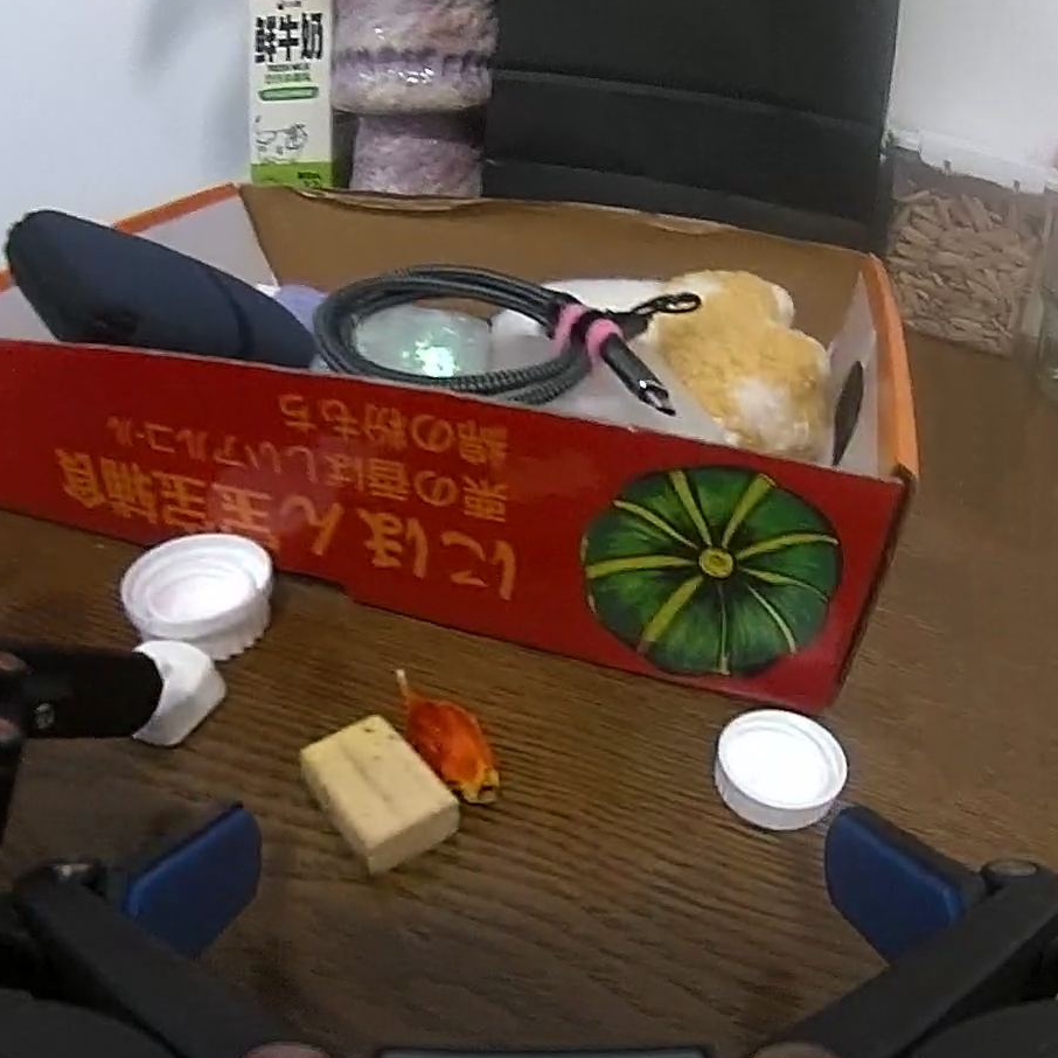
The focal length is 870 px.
Question: The gripper is over the plush toy and must go to the yellow block @ (381, 809). Which way across the image should it move, left or right?
Answer: left

Question: After a horizontal flip of the picture, would the yellow block @ (381, 809) sit further to the right or left than the plush toy?
Answer: right

Question: If this photo were turned upside down, which would then appear lower in it: the small white lid @ (780, 768) or the plush toy?
Answer: the plush toy

Question: If the small white lid @ (780, 768) is to end up where the large white lid @ (196, 590) is now, must it go right or left in the camera view?
Answer: left

Question: If the camera turned toward the large white lid @ (196, 590) and badly overshot, from which edge of the view would the large white lid @ (196, 590) leave, right or left?
Answer: right

Question: Moving straight from the camera at a steady speed, which of the plush toy or the small white lid @ (780, 768) would be reached sooner?
Answer: the small white lid

